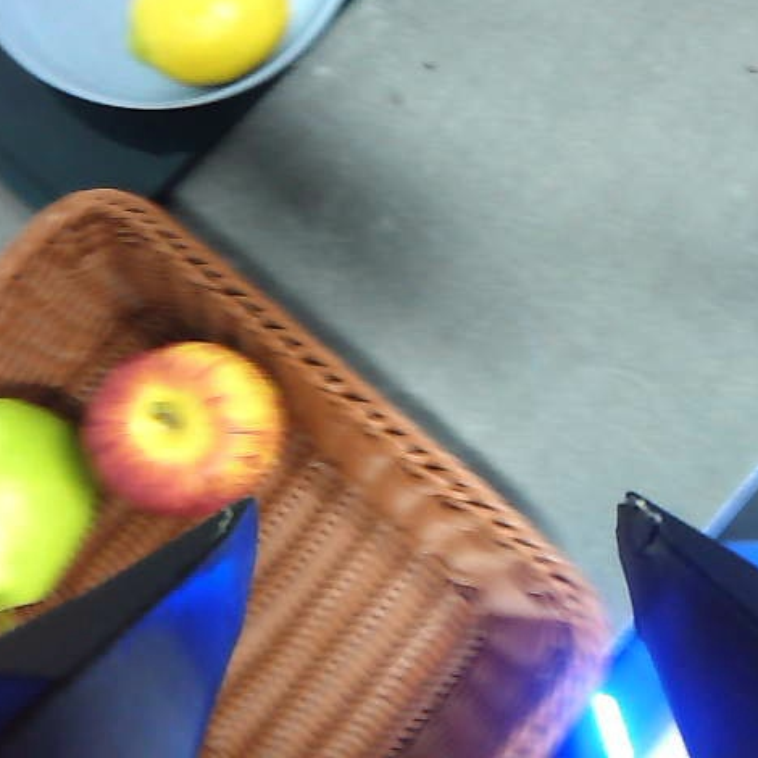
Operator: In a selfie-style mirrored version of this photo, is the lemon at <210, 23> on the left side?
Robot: no
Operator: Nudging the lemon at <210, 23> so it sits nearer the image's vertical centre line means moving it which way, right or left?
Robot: right
